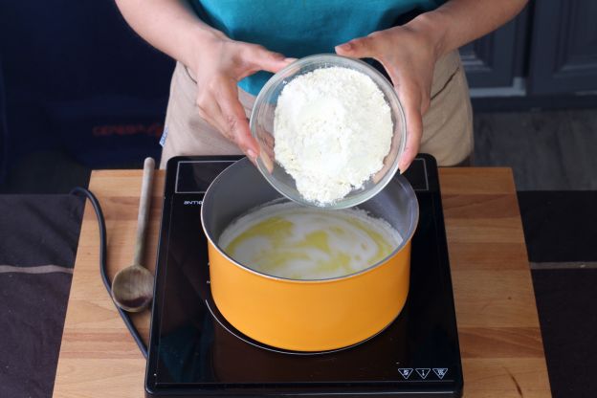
The camera is separated from the clear glass bowl at (267,129) by 1.18 meters.
The camera's distance to the wooden spoon comes out to 1.32 meters.
Looking through the camera, the spot at pixel (349,117) is about 1.12 meters away.
Given the spot at pixel (145,194) and the spot at pixel (245,297), the farther one from the lens is the spot at pixel (145,194).
Measured from the camera, the spot at pixel (115,197) is 1.42 meters away.
The real-world distance between the wooden spoon at (135,273) and the clear glass bowl at (267,129) is approximately 0.24 meters.
